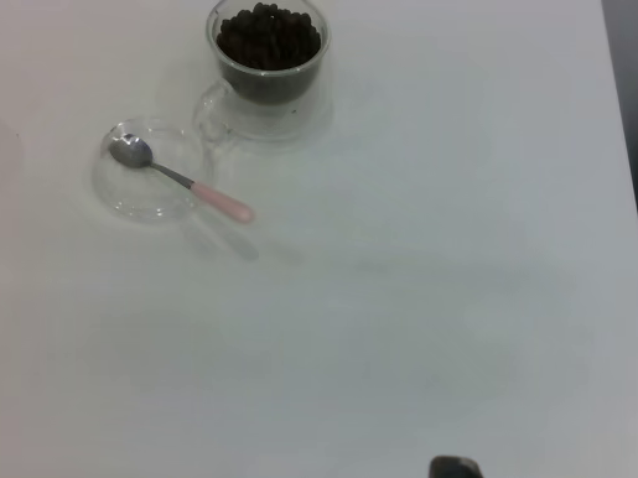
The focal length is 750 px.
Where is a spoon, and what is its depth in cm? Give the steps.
Location: (130, 149)
Opposite edges: (111, 141), (253, 212)
Apparent span = sqrt((253 - 111)^2 + (212 - 141)^2) = 159 px
Physical span: about 11.9 cm
Depth = focal length * physical span / apparent span = 750 * 11.9 / 159 = 56.1 cm
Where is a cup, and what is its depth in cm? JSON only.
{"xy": [254, 104], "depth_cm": 59.1}
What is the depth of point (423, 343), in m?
0.507
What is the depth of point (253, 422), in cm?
47.1
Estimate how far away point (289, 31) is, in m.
0.543
